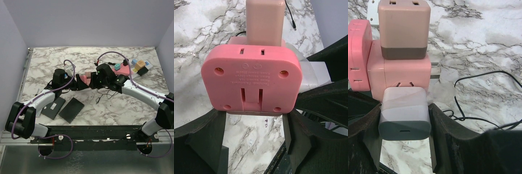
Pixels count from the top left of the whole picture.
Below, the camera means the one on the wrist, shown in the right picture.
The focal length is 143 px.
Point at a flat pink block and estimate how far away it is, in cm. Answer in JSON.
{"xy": [356, 54], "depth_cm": 11.3}
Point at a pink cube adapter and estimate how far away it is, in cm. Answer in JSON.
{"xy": [398, 74], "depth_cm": 13.2}
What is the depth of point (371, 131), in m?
0.09
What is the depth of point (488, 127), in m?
0.27
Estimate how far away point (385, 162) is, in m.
0.34
